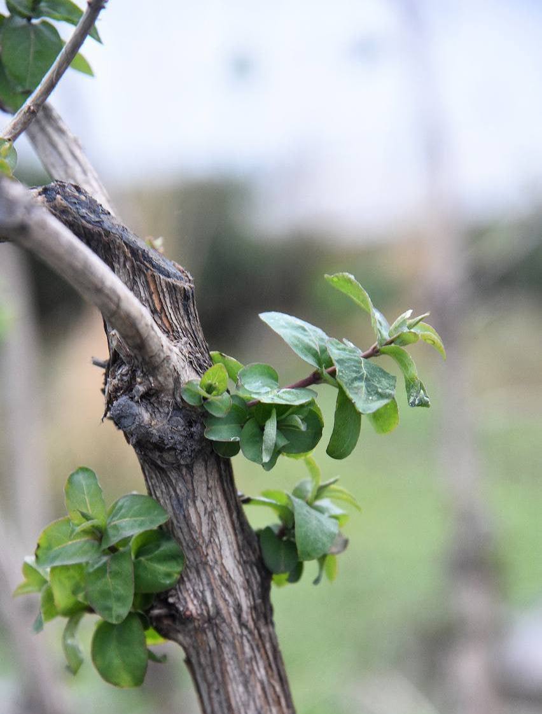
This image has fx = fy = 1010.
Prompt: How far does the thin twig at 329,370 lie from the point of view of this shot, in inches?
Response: 15.1

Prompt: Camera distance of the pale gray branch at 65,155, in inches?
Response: 17.8

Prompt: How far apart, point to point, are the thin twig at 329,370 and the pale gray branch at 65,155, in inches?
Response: 6.4

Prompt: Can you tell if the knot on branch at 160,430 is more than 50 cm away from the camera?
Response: no

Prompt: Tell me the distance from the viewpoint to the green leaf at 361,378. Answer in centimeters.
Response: 37.1

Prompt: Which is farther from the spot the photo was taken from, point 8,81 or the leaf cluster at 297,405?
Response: point 8,81

